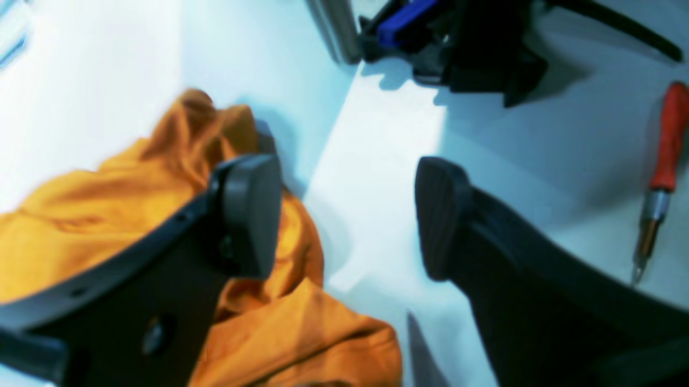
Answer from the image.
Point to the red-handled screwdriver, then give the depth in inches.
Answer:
x=665, y=161, 7.5 inches
